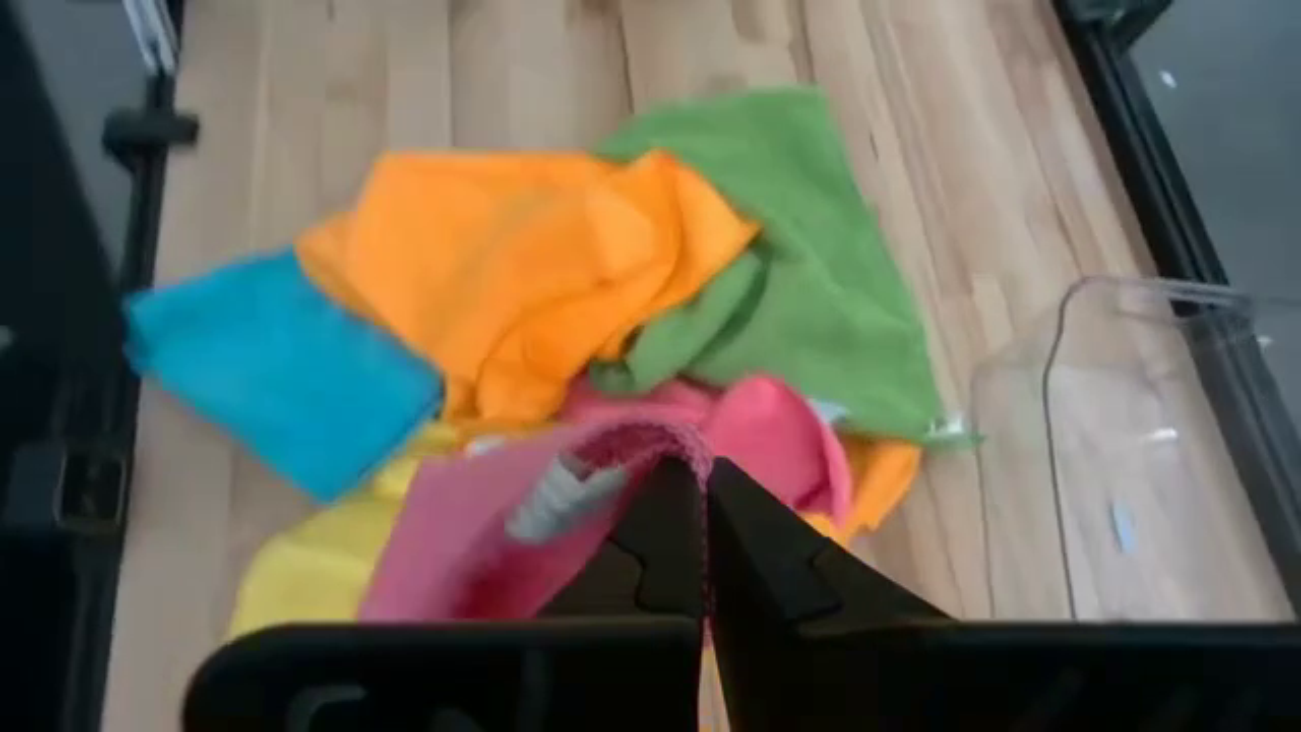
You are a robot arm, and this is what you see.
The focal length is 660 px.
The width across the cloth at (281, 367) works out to 9 centimetres.
